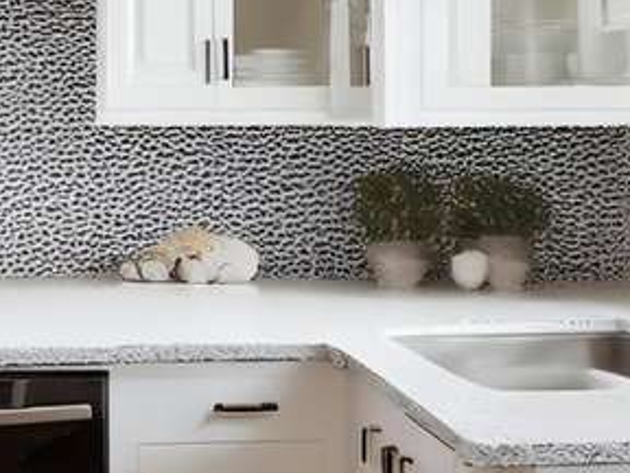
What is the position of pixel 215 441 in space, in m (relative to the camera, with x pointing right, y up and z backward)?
(-0.16, -0.33, -3.14)

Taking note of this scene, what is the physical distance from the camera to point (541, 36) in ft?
11.7

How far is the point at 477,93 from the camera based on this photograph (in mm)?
3552

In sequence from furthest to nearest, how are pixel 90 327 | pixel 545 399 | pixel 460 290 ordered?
pixel 460 290
pixel 90 327
pixel 545 399

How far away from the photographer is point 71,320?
11.1 ft

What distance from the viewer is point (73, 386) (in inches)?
122

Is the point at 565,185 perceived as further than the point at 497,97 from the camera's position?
Yes

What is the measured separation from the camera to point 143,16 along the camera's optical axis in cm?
372

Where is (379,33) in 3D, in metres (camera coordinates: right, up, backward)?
(0.12, 0.38, -3.56)

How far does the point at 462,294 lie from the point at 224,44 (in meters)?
0.69

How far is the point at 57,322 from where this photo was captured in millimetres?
3344

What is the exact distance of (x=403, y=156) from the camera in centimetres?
415

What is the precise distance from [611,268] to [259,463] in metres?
1.31

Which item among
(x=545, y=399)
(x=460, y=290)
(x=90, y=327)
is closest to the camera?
(x=545, y=399)

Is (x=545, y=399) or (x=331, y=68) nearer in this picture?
(x=545, y=399)

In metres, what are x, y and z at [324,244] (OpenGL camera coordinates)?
(0.02, -0.02, -4.17)

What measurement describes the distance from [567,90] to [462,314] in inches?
18.6

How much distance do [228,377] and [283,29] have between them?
2.90 ft

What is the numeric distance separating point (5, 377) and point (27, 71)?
1159 mm

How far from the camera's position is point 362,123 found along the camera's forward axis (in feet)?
12.0

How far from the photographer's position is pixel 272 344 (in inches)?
122

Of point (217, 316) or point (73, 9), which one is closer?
point (217, 316)

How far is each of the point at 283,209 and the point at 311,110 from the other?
452 mm
